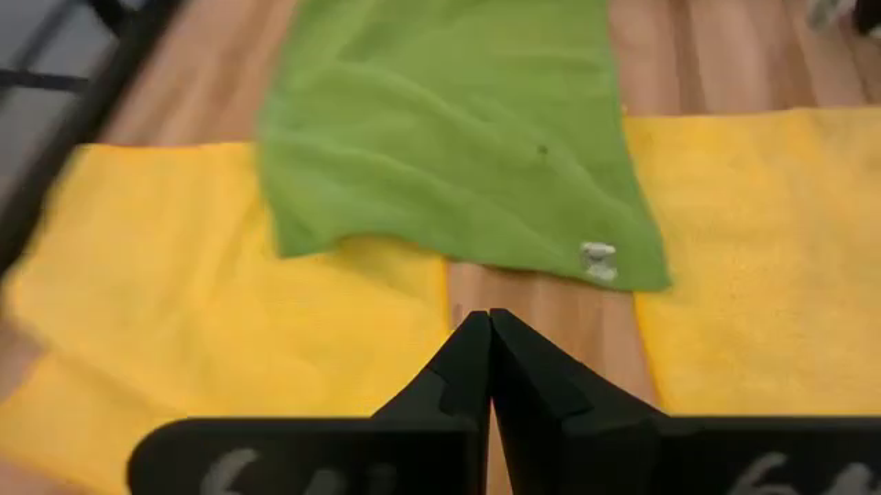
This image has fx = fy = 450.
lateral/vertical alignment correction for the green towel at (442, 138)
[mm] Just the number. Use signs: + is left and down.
[13, -22]
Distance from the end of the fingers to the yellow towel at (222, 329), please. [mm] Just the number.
234
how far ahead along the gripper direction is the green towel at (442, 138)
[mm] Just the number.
251
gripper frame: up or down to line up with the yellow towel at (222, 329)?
down
